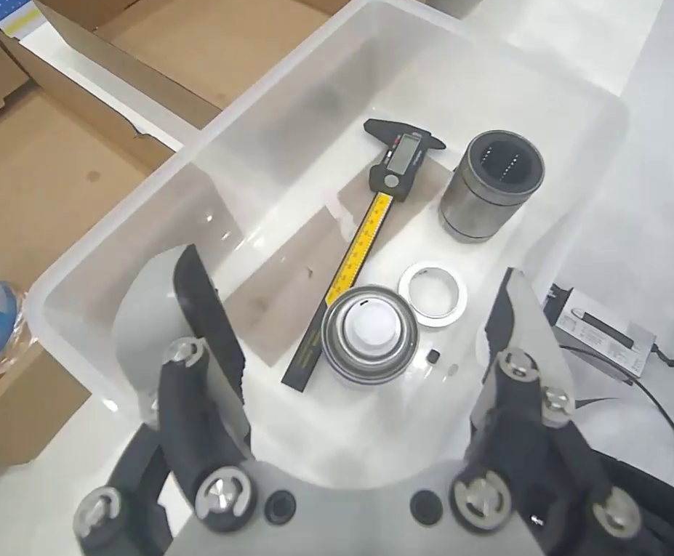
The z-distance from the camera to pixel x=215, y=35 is 14.3 inches.
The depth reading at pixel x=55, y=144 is 12.4 inches.
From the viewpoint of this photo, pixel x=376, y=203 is 10.7 inches away.
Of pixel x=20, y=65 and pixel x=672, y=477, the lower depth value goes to pixel x=20, y=65.
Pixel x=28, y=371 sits 7.3 inches from the camera.
